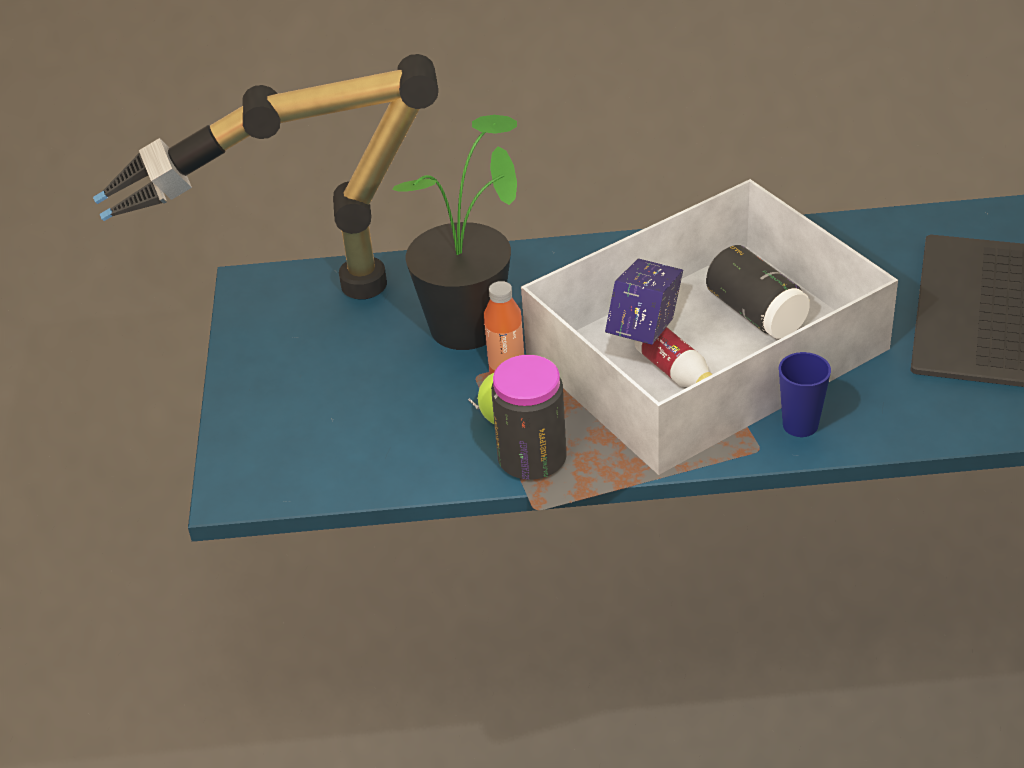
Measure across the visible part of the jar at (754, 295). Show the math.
Real size ≈ 7.8 cm
Edges: (740, 314), (774, 269)
Size in pixels = √((774 - 740)² + (314 - 269)²) = 56 px
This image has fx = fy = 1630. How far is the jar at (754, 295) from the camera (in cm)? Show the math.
Distance from the camera = focal length × real size / size in pixels = 1630 × 7.8 / 56 = 227.0 cm
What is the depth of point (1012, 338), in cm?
221.5
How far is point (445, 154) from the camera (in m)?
3.918
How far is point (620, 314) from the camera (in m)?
2.135
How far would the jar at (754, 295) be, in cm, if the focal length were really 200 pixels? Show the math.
Distance from the camera = focal length × real size / size in pixels = 200 × 7.8 / 56 = 27.9 cm
